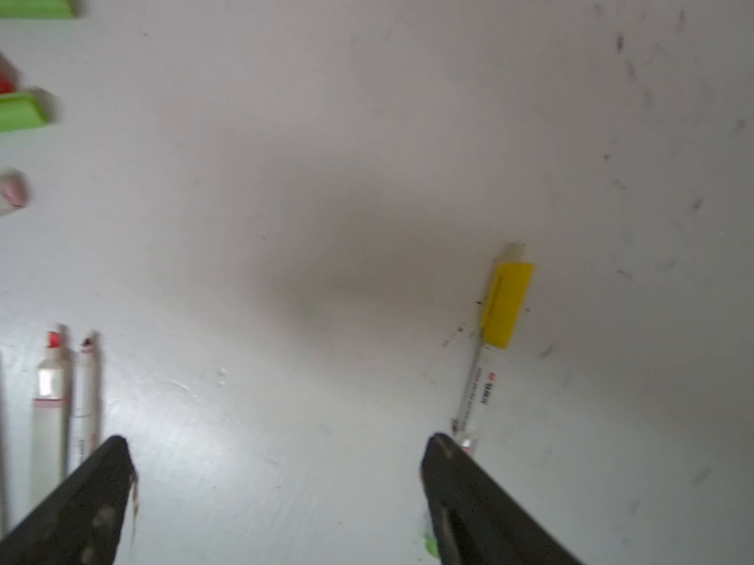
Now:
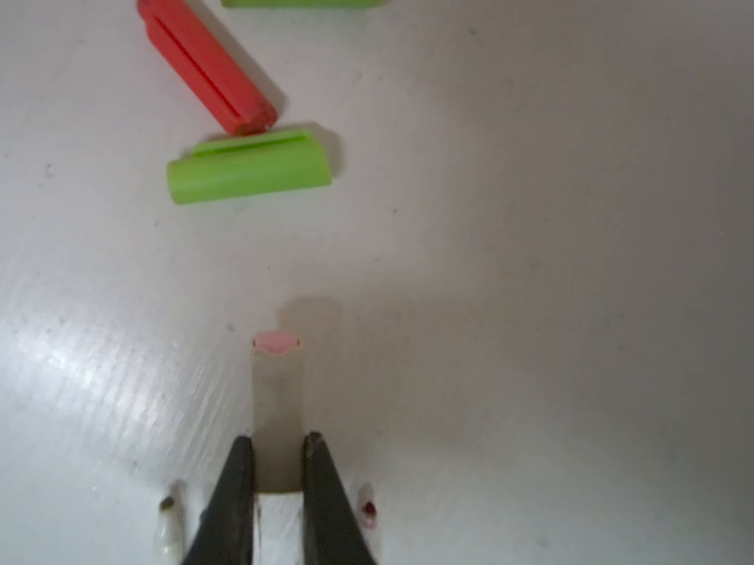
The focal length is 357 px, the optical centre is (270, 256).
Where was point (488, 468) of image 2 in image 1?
[177, 319]
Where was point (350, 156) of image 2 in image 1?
[65, 110]
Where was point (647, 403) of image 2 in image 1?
[289, 276]
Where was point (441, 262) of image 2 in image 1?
[133, 179]
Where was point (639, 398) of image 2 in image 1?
[283, 273]
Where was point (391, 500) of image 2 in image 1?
[110, 343]
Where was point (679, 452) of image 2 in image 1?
[316, 311]
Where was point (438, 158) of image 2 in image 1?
[127, 112]
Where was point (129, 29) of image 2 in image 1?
out of view
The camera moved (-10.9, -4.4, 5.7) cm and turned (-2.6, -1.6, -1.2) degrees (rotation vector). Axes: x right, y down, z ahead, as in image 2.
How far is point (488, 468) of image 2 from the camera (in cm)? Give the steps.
Same point in image 1: (177, 319)
Lens distortion: small, but non-square pixels can throw off triangulation
Estimated depth ≈ 11.3 cm
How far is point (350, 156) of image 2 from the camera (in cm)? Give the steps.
Same point in image 1: (65, 110)
Lens distortion: small, but non-square pixels can throw off triangulation
Estimated depth ≈ 10.2 cm
